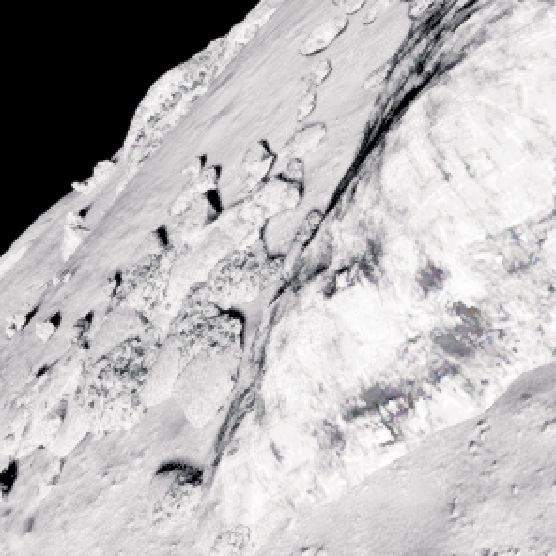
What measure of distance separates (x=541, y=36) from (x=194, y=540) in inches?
251

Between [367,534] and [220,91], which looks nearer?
[367,534]

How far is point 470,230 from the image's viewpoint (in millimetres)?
5285

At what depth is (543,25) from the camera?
493 cm

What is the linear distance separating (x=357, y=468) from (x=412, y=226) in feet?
7.81

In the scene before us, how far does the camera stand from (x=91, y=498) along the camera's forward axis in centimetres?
936

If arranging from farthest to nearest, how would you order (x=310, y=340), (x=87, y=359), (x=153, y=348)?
(x=87, y=359), (x=153, y=348), (x=310, y=340)

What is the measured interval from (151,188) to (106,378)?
24.2 feet

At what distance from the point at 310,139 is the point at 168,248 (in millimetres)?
3366

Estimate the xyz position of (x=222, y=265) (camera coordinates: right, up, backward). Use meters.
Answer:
(-0.86, 0.27, -9.78)

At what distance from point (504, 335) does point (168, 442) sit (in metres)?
5.05

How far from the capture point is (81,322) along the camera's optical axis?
13.3m

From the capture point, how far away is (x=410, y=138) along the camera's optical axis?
5702 millimetres

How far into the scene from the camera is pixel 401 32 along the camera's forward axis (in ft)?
34.4

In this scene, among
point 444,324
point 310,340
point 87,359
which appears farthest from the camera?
point 87,359

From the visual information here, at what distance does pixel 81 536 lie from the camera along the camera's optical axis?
29.5ft

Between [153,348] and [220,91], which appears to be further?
[220,91]

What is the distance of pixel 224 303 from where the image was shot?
9348mm

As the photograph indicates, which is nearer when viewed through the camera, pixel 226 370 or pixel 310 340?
pixel 310 340

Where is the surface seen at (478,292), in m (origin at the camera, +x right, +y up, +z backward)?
(1.83, -0.10, -5.49)

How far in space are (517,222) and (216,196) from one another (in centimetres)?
784

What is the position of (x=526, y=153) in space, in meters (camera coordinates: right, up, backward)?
(2.14, 1.08, -4.91)

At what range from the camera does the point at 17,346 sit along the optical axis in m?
17.2
